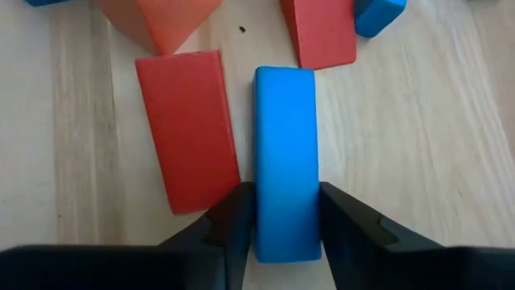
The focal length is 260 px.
- Seen from behind a backlit sign showing this photo, does the slim blue bar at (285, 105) appear to the right or left of the red block at (181, 77)?
- left
- If the slim blue bar shifted slightly right in the frame, would the horizontal distance between the slim blue bar and the red block at (181, 77) shrink?
- no
